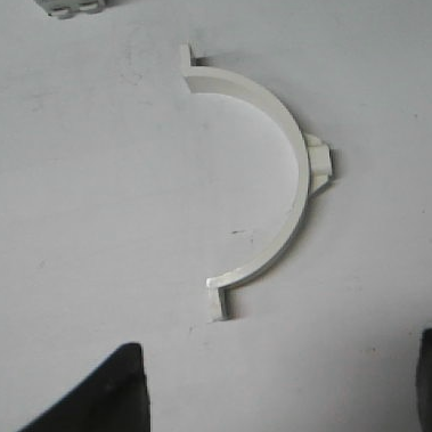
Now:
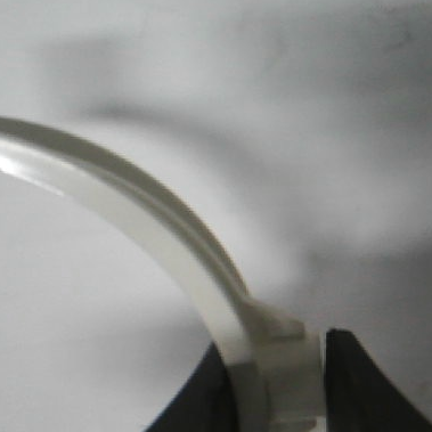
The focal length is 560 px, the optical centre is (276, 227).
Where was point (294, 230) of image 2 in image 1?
out of view
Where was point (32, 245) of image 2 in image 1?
out of view
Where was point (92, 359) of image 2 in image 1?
out of view
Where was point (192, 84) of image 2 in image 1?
out of view
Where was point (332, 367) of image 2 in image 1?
on the gripper
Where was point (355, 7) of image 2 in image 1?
[19, 94]
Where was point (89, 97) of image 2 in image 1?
out of view
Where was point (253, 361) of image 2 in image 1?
on the gripper
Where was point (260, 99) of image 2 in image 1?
out of view
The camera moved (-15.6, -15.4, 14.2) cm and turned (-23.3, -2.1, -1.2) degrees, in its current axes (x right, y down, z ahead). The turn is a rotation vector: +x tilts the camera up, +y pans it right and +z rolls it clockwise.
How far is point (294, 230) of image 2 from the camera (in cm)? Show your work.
Same point in image 1: out of view, so can't triangulate
Estimated depth ~ 15.0 cm
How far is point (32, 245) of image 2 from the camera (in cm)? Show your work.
Same point in image 1: out of view, so can't triangulate
Estimated depth ~ 15.8 cm
